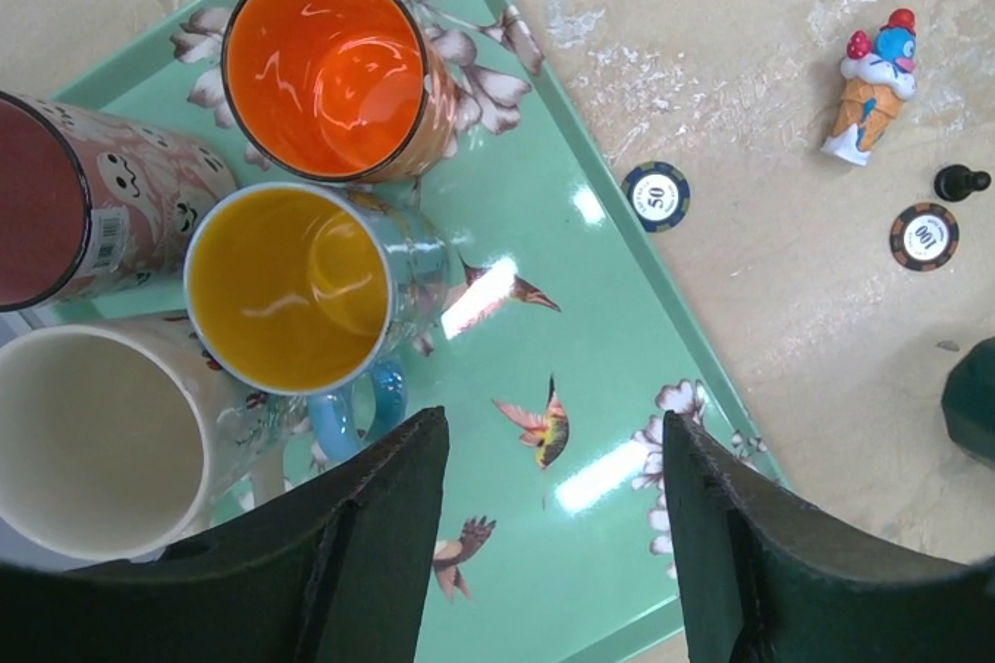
In the image, the orange cup is, relative to the floral tray at (554, 546), on the left.
The yellow mug lies, in relation to the floral tray at (554, 546), on the left side of it in the image.
The yellow mug is the target; the vertical direction the floral tray at (554, 546) needs to travel in the image is up.
